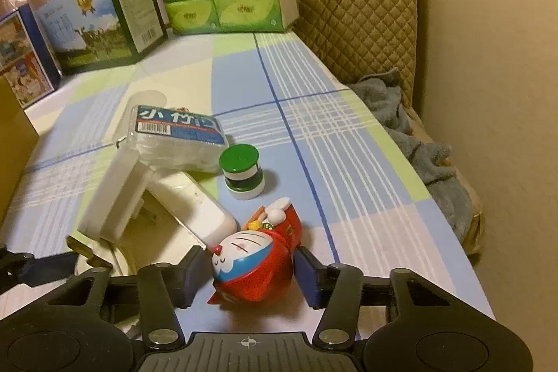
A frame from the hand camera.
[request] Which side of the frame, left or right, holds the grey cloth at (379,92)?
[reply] Right
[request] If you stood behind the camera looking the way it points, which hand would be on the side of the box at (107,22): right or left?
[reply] Left
